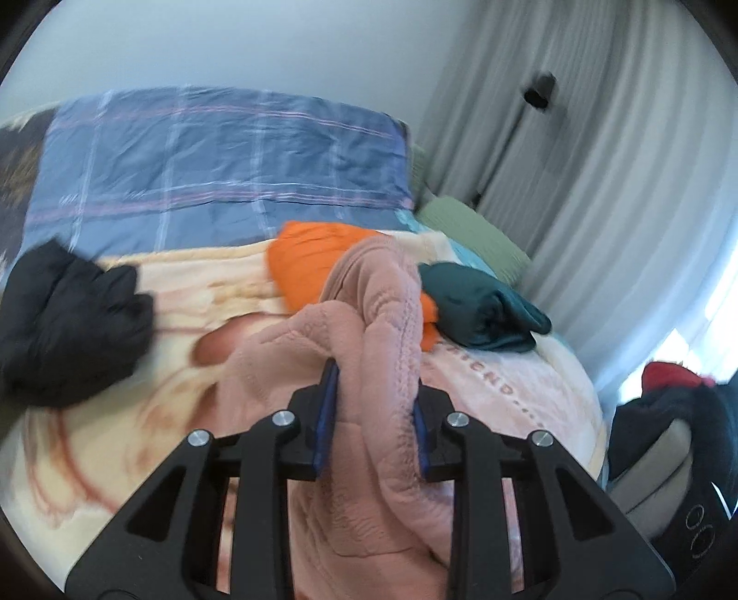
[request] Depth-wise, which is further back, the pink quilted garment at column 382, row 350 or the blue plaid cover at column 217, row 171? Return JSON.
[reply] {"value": "blue plaid cover"}
